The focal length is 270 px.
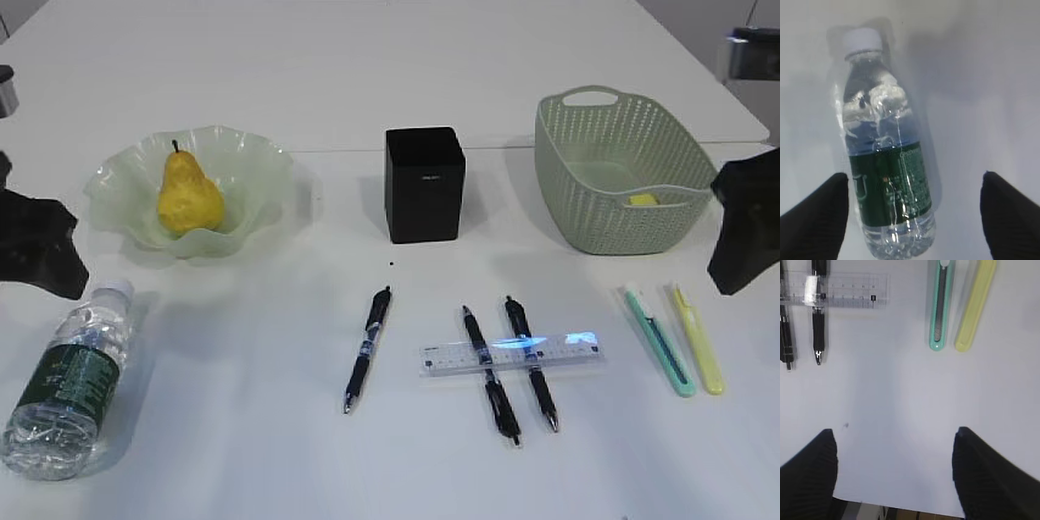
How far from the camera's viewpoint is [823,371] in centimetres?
28.9

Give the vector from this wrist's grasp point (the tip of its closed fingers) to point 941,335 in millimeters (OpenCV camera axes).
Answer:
(39, -77, 148)

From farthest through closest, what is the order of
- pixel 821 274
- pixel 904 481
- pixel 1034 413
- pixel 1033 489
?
pixel 904 481
pixel 1034 413
pixel 821 274
pixel 1033 489

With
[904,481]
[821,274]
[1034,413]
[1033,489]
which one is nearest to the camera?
[1033,489]

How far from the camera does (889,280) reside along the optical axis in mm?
263

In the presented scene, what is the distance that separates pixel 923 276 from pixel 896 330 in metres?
0.058

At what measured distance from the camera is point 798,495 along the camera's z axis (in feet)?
0.245

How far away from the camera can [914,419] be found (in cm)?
30.0

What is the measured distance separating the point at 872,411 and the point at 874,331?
3.51 inches

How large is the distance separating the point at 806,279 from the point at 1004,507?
0.270 meters

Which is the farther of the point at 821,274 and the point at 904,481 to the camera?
the point at 904,481

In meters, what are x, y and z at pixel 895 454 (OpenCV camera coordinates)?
(-0.017, 0.074, 0.312)

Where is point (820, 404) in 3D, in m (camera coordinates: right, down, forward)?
(-0.102, 0.016, 0.299)

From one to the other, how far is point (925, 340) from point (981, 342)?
0.186ft

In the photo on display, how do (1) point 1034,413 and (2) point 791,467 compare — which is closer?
(2) point 791,467

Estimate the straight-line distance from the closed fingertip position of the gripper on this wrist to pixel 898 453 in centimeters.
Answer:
19.7

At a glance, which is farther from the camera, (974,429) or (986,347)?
(974,429)

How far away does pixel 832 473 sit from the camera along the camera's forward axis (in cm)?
11.0

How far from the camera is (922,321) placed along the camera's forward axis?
0.894 feet

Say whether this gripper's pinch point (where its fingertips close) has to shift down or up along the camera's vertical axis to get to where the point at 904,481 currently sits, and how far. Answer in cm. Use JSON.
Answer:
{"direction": "down", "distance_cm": 8.7}

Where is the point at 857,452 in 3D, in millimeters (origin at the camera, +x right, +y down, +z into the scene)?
(-62, 73, 313)

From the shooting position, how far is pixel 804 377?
0.292 metres

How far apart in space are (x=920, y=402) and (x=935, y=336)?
7.4 centimetres

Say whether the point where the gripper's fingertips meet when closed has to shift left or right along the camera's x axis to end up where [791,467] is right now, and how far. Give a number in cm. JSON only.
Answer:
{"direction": "left", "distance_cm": 3.0}

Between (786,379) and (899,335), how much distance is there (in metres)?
0.136

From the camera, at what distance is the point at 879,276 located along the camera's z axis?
262mm

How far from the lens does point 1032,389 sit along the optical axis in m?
0.286
